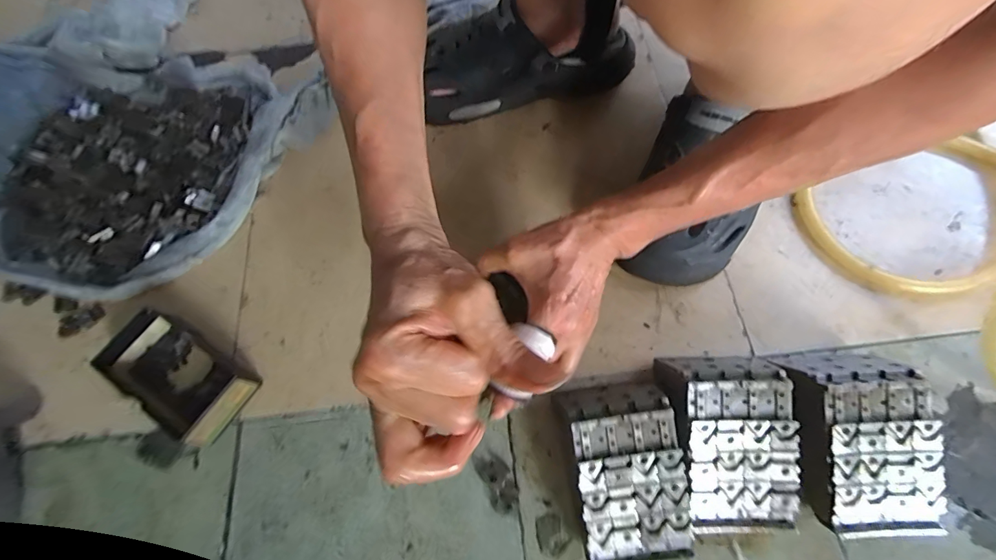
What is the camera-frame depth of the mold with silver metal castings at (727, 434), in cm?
34.2
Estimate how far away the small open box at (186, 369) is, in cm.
39.8
